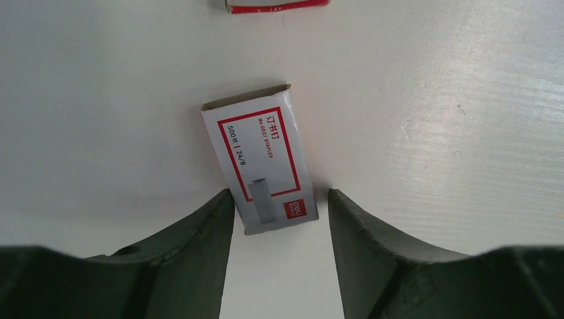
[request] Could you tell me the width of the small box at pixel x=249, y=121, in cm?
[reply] Approximately 3.7 centimetres.
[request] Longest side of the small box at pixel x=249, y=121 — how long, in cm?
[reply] Somewhere around 6.8 centimetres.
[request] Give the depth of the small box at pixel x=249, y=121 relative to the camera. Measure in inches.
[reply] About 4.8 inches.
